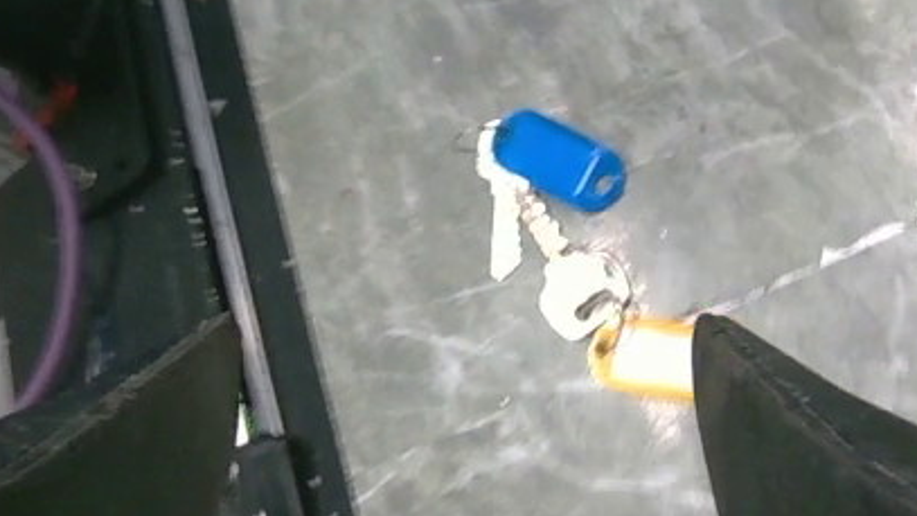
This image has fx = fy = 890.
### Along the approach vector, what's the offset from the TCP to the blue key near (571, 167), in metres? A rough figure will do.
approximately 0.11 m

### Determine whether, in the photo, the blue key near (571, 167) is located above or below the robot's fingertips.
above

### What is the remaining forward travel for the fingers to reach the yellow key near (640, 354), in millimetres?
approximately 55 mm

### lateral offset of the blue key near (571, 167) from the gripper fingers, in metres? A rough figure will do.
right by 0.03 m

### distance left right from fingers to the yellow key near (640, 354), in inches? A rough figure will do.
right by 2 in

